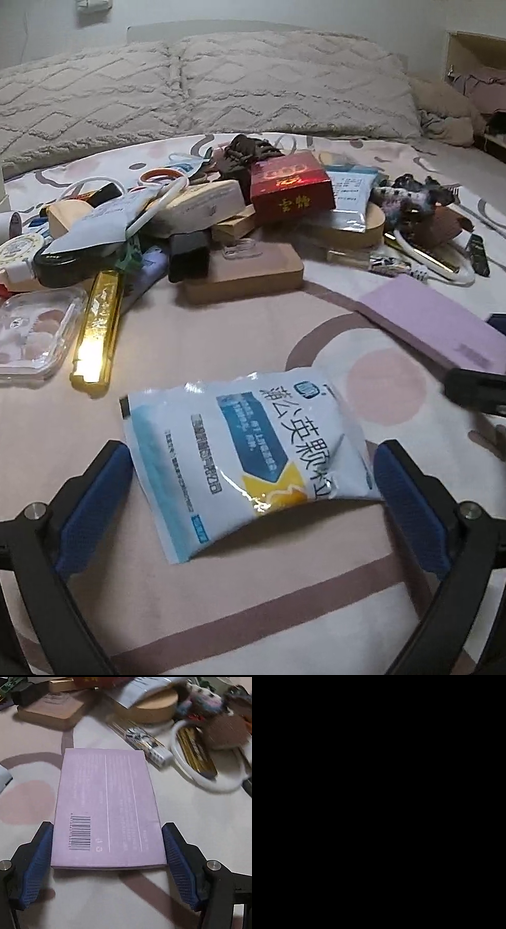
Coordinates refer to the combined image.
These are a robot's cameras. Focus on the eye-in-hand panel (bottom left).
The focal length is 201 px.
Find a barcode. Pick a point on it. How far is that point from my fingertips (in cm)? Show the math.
Where the fingertips would meet: at (110, 829), depth ~ 12.9 cm
Barcode: at (81, 833), depth ~ 10.9 cm
Forward = object depth - fingertip depth = 10.9 - 12.9 = -2.0 cm
Right of the fingertips ~ -1.7 cm
Down from the fingertips ~ -0.3 cm
Total distance = sqrt(forward**2 + right**2 + down**2) = sqrt((-2.0)**2 + (-1.7)**2 + (-0.3)**2) = 2.6 cm
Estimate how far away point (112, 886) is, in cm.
10.0
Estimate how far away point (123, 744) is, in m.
0.174
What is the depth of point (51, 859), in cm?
9.9
